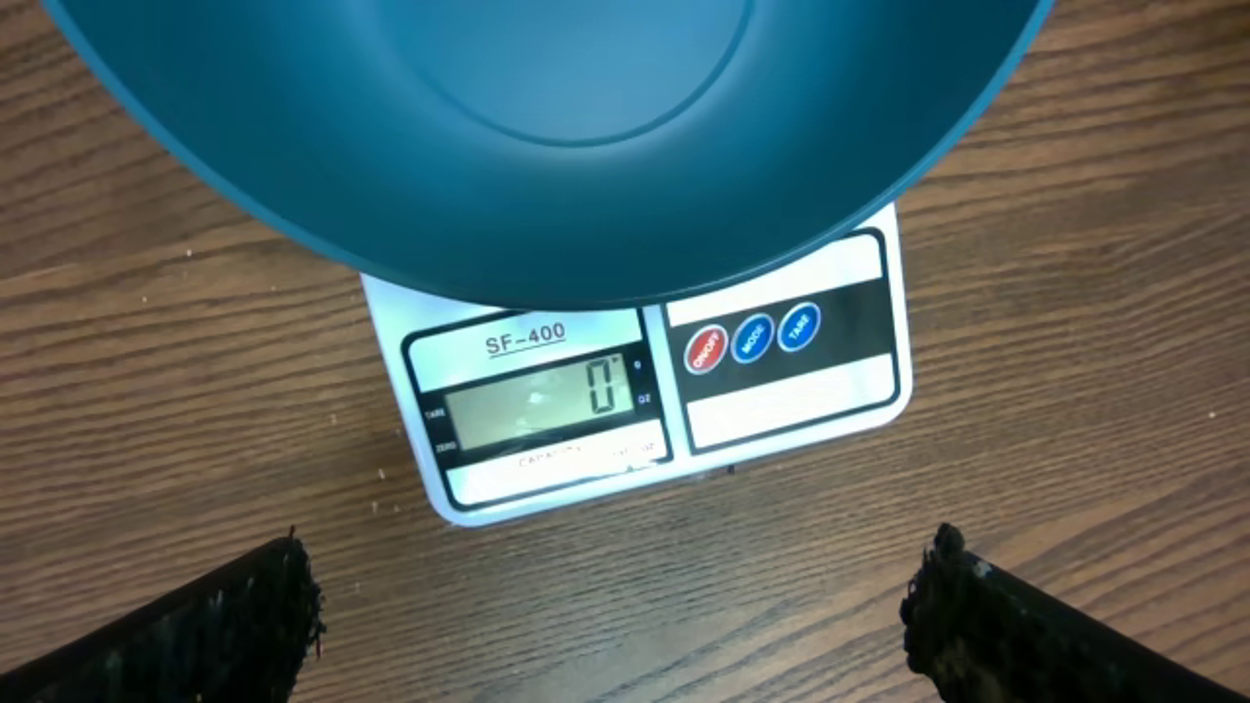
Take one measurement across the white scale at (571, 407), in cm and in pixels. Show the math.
Real size ≈ 15.2 cm
Edges: (399, 403), (906, 335)
Size in pixels = √((906 - 399)² + (403 - 335)²) = 512 px
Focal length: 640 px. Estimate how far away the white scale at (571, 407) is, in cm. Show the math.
Depth = focal length × real size / size in pixels = 640 × 15.2 / 512 = 19.0 cm
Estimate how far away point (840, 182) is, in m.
0.119
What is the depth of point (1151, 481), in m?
0.224
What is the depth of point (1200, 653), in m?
0.233
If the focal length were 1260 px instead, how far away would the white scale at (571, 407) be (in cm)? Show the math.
Depth = focal length × real size / size in pixels = 1260 × 15.2 / 512 = 37.4 cm
